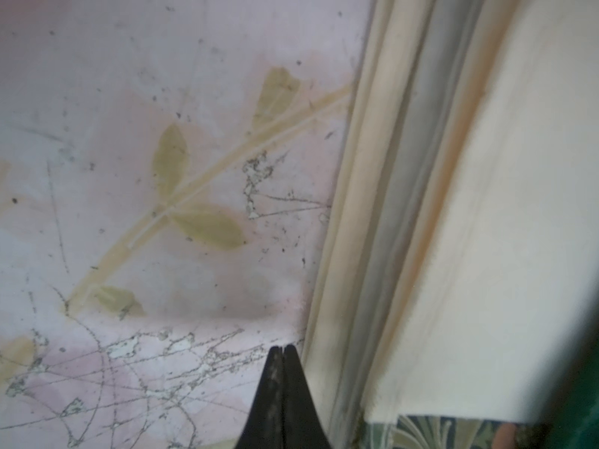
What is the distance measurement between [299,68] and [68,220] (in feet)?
0.332

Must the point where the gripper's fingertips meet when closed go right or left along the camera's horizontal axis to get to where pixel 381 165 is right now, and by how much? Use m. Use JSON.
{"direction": "right", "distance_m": 0.037}

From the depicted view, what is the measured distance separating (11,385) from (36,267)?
0.056m

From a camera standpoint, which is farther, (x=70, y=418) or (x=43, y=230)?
(x=70, y=418)

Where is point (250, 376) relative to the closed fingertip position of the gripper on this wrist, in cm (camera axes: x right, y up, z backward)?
(-1.7, -1.8, -2.1)

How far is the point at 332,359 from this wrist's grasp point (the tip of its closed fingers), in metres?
0.031

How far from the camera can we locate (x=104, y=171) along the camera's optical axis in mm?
88

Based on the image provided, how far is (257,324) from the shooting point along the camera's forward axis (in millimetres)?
111

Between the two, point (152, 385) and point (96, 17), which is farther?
point (152, 385)

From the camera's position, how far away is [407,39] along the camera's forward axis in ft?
0.288

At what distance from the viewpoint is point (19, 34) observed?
7.4 centimetres

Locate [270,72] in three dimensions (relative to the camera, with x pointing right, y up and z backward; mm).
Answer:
(-11, 50, -87)

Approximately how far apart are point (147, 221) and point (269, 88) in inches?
2.59

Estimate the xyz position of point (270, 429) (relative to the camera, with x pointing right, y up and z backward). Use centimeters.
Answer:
(-0.7, -4.6, -6.1)

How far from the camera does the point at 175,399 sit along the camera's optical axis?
0.379ft

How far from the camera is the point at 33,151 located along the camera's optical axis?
0.272 feet

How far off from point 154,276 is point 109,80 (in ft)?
0.227

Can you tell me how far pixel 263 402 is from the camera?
0.069 m

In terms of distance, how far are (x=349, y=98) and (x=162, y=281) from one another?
99 millimetres

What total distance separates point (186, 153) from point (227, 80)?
2.9 centimetres

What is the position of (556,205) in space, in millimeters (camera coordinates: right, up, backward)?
(76, 5, -80)

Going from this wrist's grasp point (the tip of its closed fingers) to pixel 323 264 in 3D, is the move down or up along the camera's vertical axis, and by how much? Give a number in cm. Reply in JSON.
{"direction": "up", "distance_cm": 3.2}

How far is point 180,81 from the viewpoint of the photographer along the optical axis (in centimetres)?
8.4

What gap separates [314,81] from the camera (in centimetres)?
9.0

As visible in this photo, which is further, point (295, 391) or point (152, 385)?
point (152, 385)
